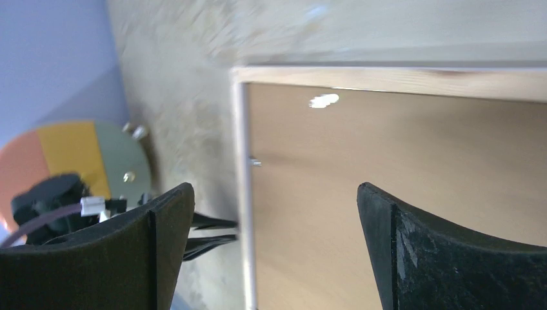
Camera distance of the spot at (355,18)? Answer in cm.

about 20.6cm

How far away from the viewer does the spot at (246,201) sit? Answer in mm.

about 360mm

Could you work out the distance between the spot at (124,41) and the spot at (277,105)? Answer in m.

about 0.440m

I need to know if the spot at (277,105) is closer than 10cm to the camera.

no

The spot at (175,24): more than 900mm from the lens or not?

no

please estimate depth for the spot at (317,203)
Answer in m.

about 0.280m

